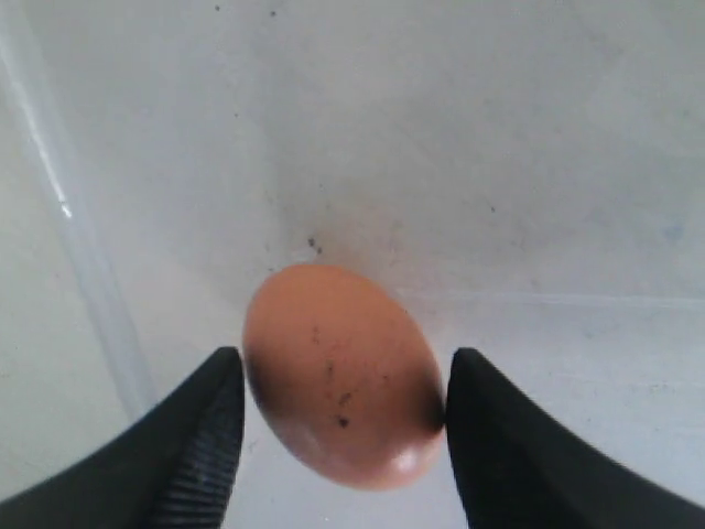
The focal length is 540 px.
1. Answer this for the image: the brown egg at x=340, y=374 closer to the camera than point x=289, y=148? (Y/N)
Y
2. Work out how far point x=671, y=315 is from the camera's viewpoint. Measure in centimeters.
13.2 centimeters
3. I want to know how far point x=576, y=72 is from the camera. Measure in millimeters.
114 millimeters
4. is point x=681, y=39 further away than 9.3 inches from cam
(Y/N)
N
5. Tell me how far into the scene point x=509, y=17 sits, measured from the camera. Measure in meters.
0.112 meters
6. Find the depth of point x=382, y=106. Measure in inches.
5.0 inches
